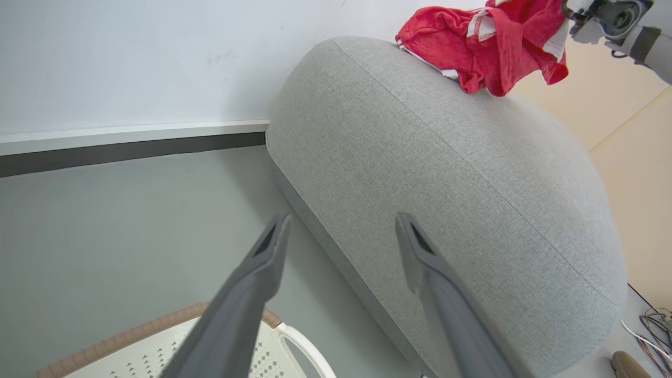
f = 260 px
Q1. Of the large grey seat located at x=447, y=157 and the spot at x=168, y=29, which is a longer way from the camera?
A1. the spot at x=168, y=29

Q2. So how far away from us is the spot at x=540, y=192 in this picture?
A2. 27.3 cm

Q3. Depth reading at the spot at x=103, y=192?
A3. 38.6 cm

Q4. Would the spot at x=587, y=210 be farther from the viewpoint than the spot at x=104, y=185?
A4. no

